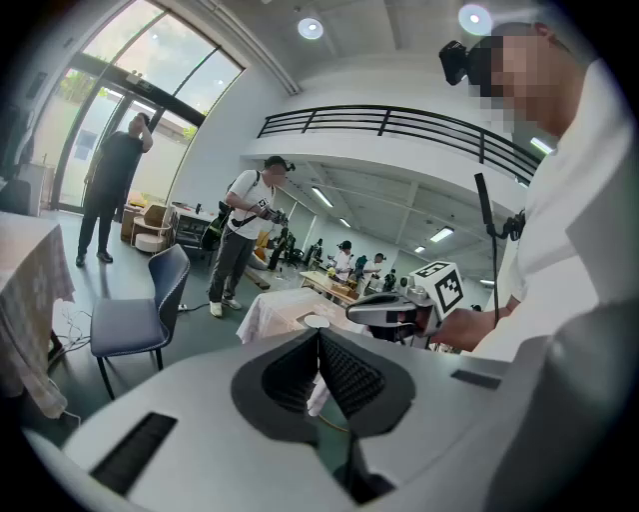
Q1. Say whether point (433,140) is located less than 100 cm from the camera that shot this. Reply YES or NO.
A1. NO.

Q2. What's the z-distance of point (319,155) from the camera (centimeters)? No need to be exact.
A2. About 215 cm from the camera.

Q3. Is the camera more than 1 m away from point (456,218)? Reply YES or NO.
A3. YES.

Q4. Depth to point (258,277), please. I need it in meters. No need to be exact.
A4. About 3.13 m from the camera.

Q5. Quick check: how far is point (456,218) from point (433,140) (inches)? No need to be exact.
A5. Best guess: 63 in.

